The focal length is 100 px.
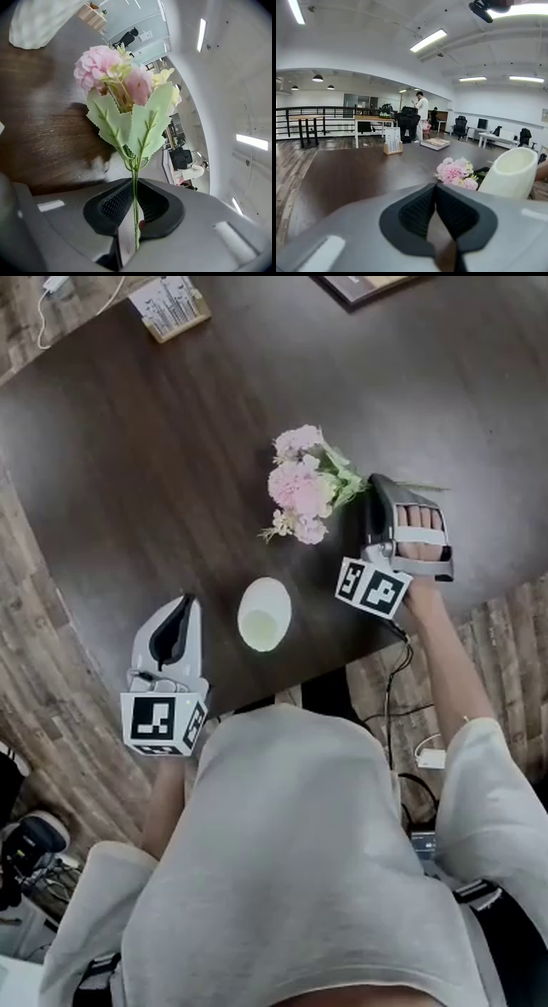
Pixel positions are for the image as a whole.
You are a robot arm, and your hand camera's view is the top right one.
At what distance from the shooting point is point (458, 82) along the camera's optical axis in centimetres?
459.8

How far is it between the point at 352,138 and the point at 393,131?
3238 millimetres

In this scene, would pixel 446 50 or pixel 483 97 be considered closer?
pixel 446 50

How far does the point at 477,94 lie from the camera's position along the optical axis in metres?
3.926

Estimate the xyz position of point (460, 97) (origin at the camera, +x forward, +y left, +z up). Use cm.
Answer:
(476.1, -268.3, 221.4)

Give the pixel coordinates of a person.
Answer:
(421, 110)

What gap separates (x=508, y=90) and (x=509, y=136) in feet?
10.881

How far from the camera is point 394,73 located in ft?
10.625

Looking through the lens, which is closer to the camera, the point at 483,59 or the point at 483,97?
the point at 483,59

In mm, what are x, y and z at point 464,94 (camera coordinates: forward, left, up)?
(4545, -2818, 2305)

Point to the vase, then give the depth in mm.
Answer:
(513,173), 66 mm

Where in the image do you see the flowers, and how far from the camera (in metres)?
[456, 171], 0.255 metres

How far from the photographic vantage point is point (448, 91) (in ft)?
15.823

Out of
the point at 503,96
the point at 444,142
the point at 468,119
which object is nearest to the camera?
the point at 444,142

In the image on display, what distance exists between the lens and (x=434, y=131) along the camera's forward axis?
5.742 m

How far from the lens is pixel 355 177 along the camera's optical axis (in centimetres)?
32.2

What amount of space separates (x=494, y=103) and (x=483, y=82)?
117.2 centimetres

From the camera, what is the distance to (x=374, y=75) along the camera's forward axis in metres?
2.936

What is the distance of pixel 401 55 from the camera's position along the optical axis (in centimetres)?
312.6

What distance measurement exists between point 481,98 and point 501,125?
1664 mm
